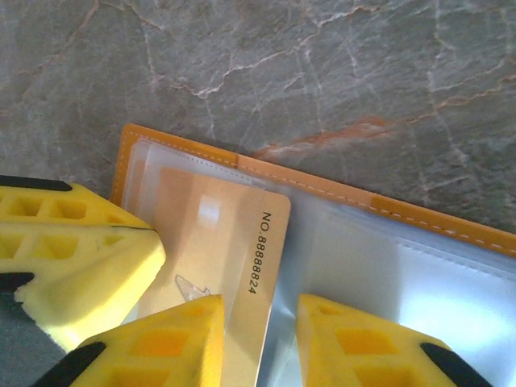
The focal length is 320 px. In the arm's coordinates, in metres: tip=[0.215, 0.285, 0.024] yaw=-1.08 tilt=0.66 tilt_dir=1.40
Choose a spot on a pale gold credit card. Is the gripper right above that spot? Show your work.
Pale gold credit card: at (221, 229)
Spot straight below the gripper: (262, 309)
Gap right in the picture ≈ -0.016 m
Gap up in the picture ≈ 0.022 m
Picture right, in the arm's axes = (cos(yaw), sin(yaw)) = (cos(-1.08), sin(-1.08)) = (0.471, -0.882)
Picture up, in the arm's axes = (-sin(yaw), cos(yaw)) = (0.882, 0.471)
Move = gap right · picture right + gap up · picture up = -0.016 · (0.471, -0.882) + 0.022 · (0.882, 0.471) = (0.012, 0.024) m
New position = tip + move = (0.215, 0.285) + (0.012, 0.024) = (0.227, 0.309) m
Length of the move = √(0.012² + 0.024²) = 0.027 m
Lined up (within 0.02 m)? 0.027 ≥ 0.02, so no
